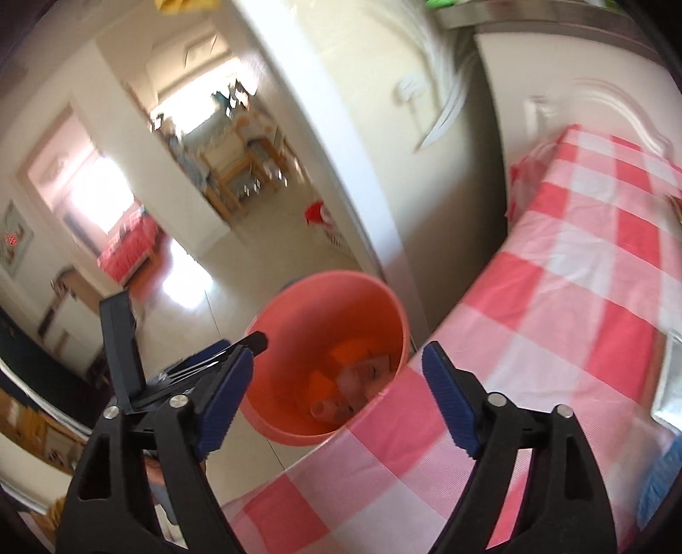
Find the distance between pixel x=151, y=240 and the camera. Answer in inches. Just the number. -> 115.5
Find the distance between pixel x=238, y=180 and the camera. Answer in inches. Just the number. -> 83.1
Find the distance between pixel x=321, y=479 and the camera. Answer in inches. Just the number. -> 5.1
